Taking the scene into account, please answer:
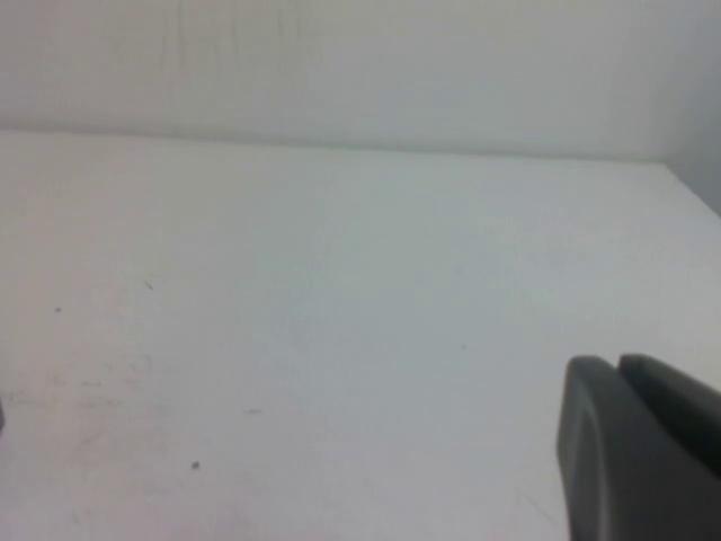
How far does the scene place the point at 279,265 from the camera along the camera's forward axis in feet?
1.594

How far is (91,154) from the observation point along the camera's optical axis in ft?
2.125

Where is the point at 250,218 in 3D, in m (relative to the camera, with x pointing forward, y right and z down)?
(0.552, -0.082, -0.049)

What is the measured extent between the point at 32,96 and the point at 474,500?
1.831ft

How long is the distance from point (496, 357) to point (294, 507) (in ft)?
0.516

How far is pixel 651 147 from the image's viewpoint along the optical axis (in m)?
0.713

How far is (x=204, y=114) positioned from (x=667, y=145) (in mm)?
474

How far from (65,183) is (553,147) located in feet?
1.546

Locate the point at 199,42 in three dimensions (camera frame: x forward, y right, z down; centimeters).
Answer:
(62.4, -13.8, -21.5)

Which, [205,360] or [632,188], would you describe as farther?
[632,188]

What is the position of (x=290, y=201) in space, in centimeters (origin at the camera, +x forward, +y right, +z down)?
(58.5, -5.3, -6.6)

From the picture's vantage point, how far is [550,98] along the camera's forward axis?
677 millimetres

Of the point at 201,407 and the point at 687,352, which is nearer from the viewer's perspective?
the point at 201,407

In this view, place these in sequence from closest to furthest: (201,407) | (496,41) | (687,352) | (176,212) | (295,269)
(201,407), (687,352), (295,269), (176,212), (496,41)

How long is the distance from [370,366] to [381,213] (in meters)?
0.210

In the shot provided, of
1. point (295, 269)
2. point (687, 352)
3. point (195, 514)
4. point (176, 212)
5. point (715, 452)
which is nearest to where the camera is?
point (715, 452)

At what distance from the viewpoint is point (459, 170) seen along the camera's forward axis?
0.665 m

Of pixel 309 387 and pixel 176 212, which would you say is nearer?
pixel 309 387

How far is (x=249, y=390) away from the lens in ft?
1.206

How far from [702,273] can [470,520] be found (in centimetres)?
30.7

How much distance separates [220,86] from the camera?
65.0cm

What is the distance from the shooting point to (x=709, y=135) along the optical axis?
711 millimetres

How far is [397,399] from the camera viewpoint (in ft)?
1.198
